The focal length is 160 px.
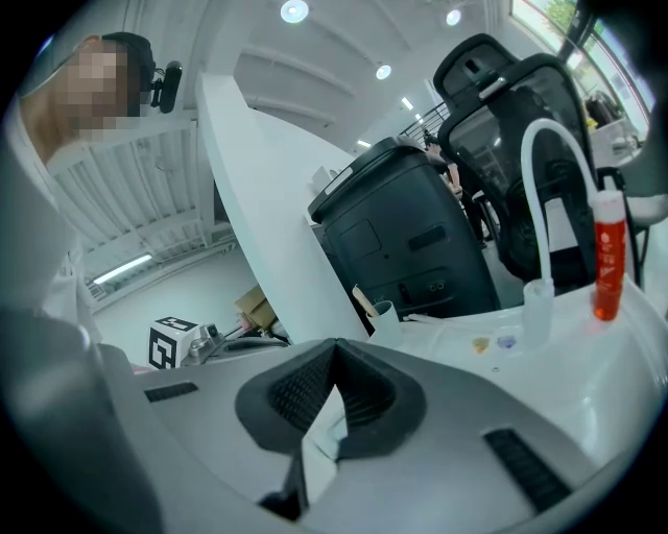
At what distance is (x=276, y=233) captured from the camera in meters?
0.536

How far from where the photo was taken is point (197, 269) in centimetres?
296.5

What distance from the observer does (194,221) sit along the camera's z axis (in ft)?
6.964

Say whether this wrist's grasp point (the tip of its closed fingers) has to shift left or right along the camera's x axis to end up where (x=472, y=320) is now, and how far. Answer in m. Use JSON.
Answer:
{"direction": "right", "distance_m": 0.331}

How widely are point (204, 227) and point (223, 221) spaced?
389 mm

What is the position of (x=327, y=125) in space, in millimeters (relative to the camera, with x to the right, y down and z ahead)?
(-287, -4783, 4406)

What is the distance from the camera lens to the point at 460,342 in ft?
0.918

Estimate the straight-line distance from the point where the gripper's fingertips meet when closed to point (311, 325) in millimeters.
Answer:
456

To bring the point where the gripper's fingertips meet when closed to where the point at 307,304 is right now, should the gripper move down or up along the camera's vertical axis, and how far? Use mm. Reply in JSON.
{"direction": "down", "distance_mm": 87}

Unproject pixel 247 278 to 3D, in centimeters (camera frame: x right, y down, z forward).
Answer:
(-213.0, 36.4, 353.7)

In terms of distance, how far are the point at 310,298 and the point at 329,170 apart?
1916 mm

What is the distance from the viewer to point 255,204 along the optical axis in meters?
0.510

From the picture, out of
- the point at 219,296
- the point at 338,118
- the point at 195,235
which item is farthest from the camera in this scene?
the point at 338,118

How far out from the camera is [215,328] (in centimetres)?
20.0

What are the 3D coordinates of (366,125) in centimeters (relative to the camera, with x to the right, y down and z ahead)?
(110.1, -487.4, 443.8)

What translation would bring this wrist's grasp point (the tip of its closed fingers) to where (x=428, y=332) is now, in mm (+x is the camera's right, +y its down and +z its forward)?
(254, 128, 258)

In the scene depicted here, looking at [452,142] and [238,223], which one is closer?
[452,142]

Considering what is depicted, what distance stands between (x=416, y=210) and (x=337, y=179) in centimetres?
26.8

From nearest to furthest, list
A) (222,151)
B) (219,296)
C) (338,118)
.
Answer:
(222,151) < (219,296) < (338,118)

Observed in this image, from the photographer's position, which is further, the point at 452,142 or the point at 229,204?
the point at 229,204

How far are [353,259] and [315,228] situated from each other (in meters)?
0.233

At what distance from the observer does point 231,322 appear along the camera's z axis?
119.02 inches

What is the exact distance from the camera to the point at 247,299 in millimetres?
1646

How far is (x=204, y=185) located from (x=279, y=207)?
193.5 cm

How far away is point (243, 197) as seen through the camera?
0.488 meters

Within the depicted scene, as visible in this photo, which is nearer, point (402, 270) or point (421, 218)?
point (421, 218)

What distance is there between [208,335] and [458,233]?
2.046 feet
